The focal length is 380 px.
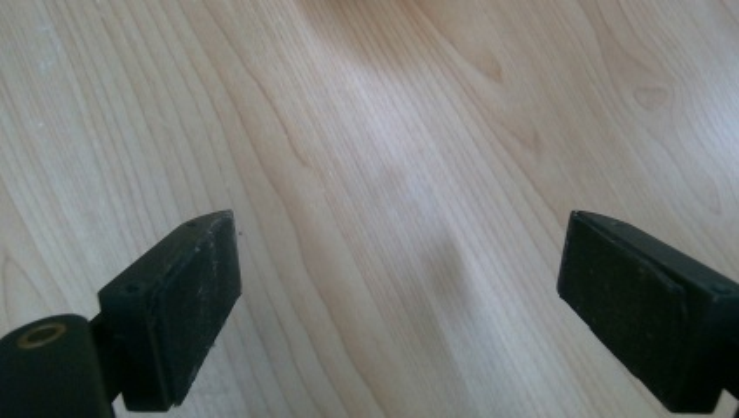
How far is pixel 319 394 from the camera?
0.501ft

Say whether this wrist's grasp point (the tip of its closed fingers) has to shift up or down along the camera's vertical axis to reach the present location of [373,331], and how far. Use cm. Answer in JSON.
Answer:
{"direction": "down", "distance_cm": 4.4}

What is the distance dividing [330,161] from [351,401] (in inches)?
3.92

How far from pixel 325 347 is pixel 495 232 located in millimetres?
86

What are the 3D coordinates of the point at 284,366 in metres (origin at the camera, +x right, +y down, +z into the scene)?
(-0.034, 0.064, 0.154)

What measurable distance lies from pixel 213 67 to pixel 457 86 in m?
0.11

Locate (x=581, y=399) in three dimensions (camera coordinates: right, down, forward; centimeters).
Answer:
(8.7, 7.8, 15.4)

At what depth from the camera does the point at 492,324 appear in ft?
0.51

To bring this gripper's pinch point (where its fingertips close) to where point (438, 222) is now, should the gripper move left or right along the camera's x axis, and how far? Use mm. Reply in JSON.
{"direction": "right", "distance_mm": 21}

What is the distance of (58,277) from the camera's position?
15.6 centimetres

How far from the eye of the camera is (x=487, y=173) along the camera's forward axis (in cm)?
16.4

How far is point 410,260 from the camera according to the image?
6.26 inches

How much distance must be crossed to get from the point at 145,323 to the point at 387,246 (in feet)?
0.36

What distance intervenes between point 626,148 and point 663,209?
0.03 m

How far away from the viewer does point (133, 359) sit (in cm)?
6.2

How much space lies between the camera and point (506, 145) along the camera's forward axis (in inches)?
6.51

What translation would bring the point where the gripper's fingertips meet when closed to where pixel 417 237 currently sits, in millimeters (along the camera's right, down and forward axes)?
(12, 6, 48)

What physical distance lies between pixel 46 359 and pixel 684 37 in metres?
0.25

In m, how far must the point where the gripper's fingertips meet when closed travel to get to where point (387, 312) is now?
0.06

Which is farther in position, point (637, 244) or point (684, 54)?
point (684, 54)

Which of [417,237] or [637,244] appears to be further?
[417,237]

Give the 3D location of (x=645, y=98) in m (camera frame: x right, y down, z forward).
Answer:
(0.124, -0.050, 0.169)

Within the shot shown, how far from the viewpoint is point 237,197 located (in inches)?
6.35

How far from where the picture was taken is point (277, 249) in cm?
15.9
